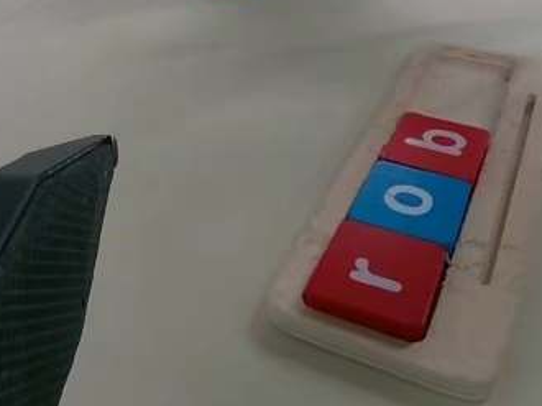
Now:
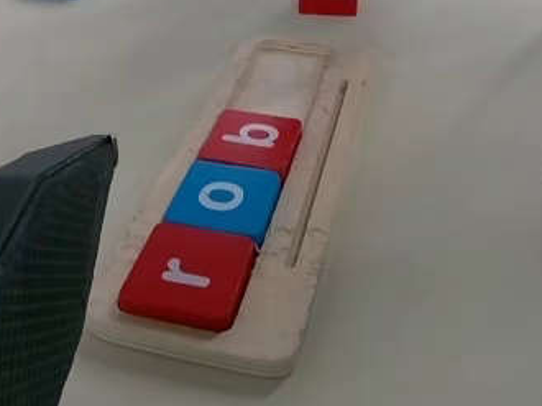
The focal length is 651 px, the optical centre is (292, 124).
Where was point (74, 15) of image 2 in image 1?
[245, 11]
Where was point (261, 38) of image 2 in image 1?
[438, 44]
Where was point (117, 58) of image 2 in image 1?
[290, 52]
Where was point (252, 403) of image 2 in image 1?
out of view
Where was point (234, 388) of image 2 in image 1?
[427, 405]
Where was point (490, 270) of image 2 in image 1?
out of view
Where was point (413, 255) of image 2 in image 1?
out of view
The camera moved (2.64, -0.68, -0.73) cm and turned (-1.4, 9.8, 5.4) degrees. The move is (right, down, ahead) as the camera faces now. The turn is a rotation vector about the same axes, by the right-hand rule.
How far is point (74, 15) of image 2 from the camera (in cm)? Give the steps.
In image 1: (245, 11)
Lens distortion: small
Without the rotation = (245, 11) rotated by (1.4, -9.8, -5.4) degrees = (119, 1)
Disparity in x = 119 - 74 = 45 px
Pixels from centre = 119 - 292 = -173 px
Depth = (focal length * move right - pixels from centre * move ahead) / disparity = (651 * 2.64 - (-173) * (-0.73)) / 45 = (1718.64 - 126.29) / 45 = 1592.35 / 45 = 35.4 cm
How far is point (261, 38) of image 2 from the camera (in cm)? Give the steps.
In image 1: (438, 44)
Lens distortion: small
Without the rotation = (438, 44) rotated by (1.4, -9.8, -5.4) degrees = (316, 22)
Disparity in x = 316 - 261 = 55 px
Pixels from centre = 316 - 292 = 24 px
Depth = (focal length * move right - pixels from centre * move ahead) / disparity = (651 * 2.64 - 24 * (-0.73)) / 55 = (1718.64 - (-17.52)) / 55 = 1736.16 / 55 = 31.6 cm
